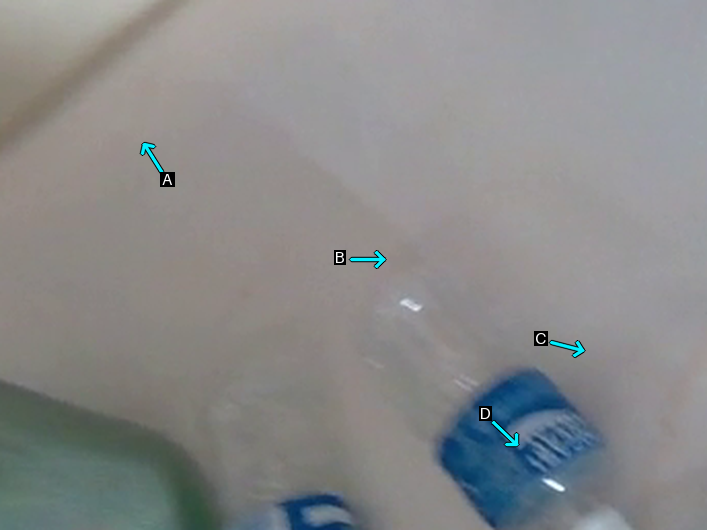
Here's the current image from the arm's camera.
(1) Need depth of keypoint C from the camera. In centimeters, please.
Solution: roughly 39.3 cm
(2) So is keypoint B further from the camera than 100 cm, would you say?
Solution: no
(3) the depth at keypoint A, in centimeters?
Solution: roughly 58.0 cm
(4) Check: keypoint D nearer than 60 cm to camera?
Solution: yes
